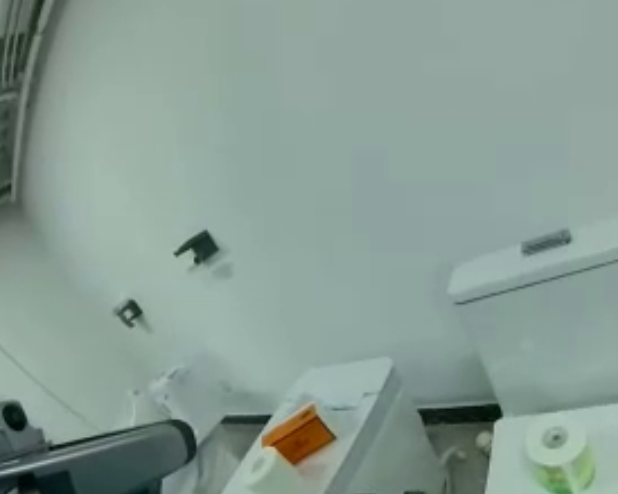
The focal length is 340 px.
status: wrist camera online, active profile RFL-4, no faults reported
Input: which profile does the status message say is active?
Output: the active profile is RFL-4.
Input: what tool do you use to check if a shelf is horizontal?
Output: a spirit level
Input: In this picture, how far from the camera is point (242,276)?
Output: ~5 ft
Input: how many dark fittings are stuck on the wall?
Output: two of them
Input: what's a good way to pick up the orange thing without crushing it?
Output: grip it gently by its edges
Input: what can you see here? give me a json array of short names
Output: ["wall", "orange packet", "paper rolls", "toilet tank", "white bin", "dark wall fittings", "floor"]
